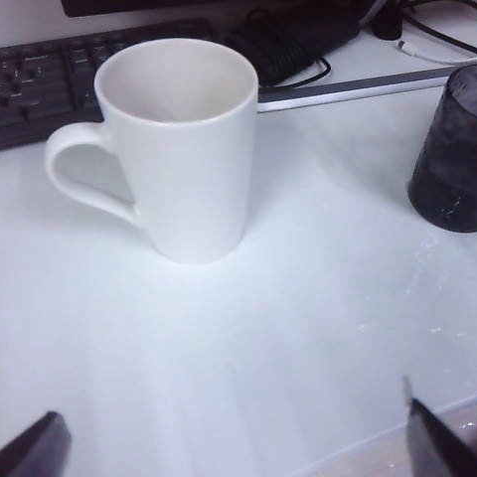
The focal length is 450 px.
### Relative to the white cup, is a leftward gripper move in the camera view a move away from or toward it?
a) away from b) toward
b) toward

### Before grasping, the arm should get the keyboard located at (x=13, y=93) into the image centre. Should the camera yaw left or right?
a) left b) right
a) left

